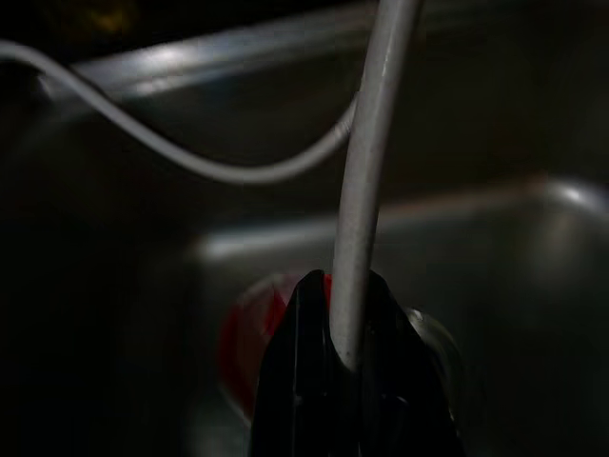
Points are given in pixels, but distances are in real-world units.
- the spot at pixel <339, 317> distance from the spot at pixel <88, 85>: 32 cm.
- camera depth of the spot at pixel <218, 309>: 38 cm.
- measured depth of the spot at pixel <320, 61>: 30 cm.
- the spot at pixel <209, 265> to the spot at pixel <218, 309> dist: 5 cm.
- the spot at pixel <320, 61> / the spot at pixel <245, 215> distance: 17 cm.
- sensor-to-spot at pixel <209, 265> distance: 40 cm.
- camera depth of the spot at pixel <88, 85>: 30 cm.
